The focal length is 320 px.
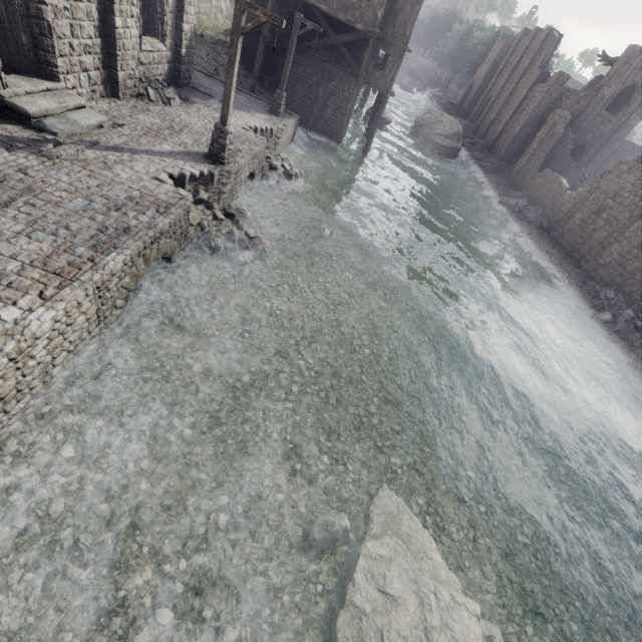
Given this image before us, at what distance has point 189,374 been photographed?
25.8 ft

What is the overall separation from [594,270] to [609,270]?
3.46 feet

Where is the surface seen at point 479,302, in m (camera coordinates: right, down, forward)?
(8.41, -0.98, 16.98)

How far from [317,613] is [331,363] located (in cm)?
584

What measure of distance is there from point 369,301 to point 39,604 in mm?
11626

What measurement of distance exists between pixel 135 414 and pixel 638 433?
18.3 meters

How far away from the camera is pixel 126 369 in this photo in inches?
287

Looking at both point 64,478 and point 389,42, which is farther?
point 389,42

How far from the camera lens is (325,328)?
11070 millimetres

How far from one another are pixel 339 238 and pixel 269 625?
46.2 ft

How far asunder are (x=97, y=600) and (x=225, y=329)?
596 cm

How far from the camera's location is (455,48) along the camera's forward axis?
66500 mm

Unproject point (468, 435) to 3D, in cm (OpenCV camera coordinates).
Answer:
(473, 367, 1027)

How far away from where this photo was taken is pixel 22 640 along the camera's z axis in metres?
4.34

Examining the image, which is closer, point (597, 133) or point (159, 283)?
point (159, 283)

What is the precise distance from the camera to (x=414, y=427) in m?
9.66

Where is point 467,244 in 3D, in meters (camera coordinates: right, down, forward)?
(10.27, -5.36, 22.44)

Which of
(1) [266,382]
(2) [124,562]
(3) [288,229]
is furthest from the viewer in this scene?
(3) [288,229]

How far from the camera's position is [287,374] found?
29.9 ft

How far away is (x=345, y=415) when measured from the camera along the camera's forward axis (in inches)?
353

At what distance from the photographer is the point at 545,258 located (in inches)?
949

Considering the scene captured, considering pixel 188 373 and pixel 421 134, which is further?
pixel 421 134

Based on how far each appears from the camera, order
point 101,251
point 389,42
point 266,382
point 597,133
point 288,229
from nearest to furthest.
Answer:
1. point 101,251
2. point 266,382
3. point 288,229
4. point 389,42
5. point 597,133
